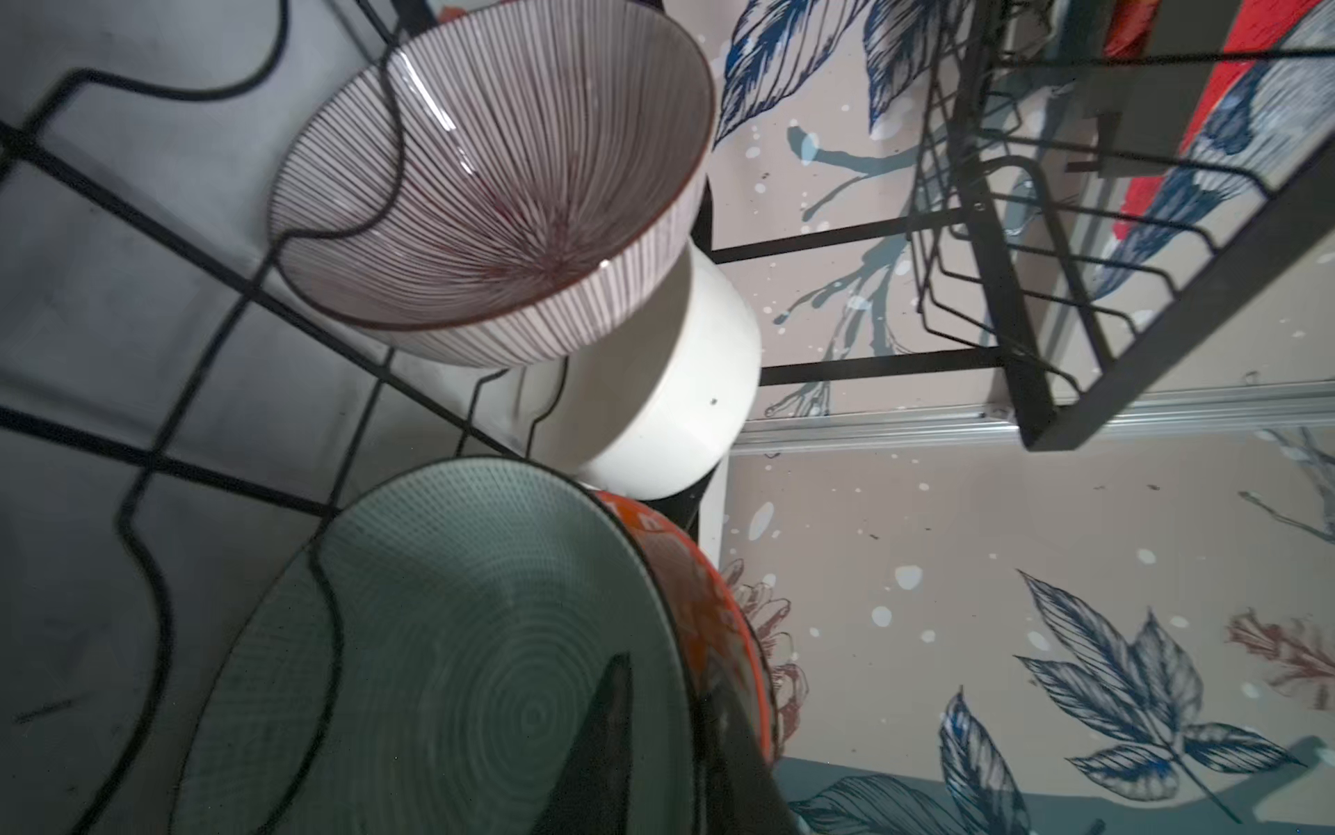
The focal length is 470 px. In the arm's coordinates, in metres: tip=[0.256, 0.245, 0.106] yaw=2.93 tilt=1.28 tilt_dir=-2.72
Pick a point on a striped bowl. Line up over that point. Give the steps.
Striped bowl: at (553, 97)
Where the gripper would land: (306, 627)
Offset right in the picture ≈ 0.020 m
Offset up in the picture ≈ 0.150 m
Picture right, in the arm's axes = (cos(yaw), sin(yaw)) = (cos(2.93), sin(2.93)) = (-0.978, 0.210)
Picture up, in the arm's axes = (-sin(yaw), cos(yaw)) = (-0.210, -0.978)
Move = offset right × picture right + offset up × picture up = 0.020 × (-0.978, 0.210) + 0.150 × (-0.210, -0.978) = (-0.051, -0.142) m
New position = tip + move = (0.256, 0.245) + (-0.051, -0.142) = (0.205, 0.103) m
Distance to move = √((-0.051)² + (-0.142)²) = 0.151 m
Lined up already (within 0.02 m)? 0.151 ≥ 0.02, so no
